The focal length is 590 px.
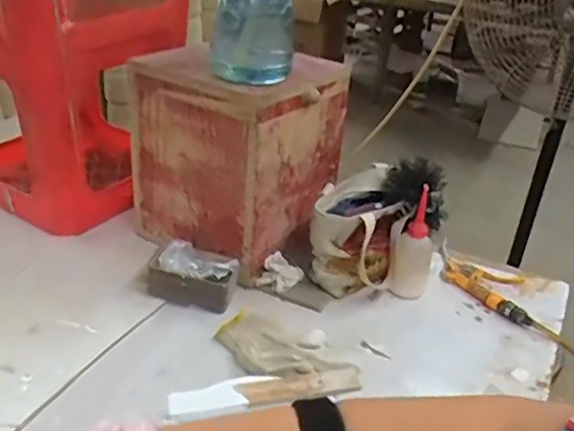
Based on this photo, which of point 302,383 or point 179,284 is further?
point 179,284

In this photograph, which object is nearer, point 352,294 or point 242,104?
point 242,104

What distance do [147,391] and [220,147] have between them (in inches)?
13.68

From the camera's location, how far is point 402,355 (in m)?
0.82

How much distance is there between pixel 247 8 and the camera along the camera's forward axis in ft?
2.62

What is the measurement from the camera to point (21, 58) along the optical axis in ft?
2.69

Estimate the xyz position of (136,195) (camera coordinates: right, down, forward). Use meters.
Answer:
(-0.256, -0.034, 1.010)

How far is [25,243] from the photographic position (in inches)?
39.18

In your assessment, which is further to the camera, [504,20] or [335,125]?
[504,20]

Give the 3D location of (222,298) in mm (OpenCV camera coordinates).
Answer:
(-92, 118, 853)

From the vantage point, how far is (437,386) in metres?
0.77

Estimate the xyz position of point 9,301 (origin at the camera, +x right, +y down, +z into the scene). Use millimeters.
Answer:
(-398, 123, 853)

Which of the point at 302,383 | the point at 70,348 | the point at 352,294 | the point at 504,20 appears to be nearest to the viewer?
the point at 302,383

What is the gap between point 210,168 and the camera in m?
0.88

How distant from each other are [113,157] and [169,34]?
298mm

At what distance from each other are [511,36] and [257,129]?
2.26 meters

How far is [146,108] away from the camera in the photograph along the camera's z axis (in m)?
0.91

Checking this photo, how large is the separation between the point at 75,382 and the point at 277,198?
38.1 centimetres

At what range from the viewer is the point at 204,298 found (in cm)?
85.4

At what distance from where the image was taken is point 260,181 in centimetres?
84.3

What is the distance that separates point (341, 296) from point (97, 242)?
0.42 m

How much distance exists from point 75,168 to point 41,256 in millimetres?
152

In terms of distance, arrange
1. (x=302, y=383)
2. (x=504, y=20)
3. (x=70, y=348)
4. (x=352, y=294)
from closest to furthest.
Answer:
(x=302, y=383)
(x=70, y=348)
(x=352, y=294)
(x=504, y=20)
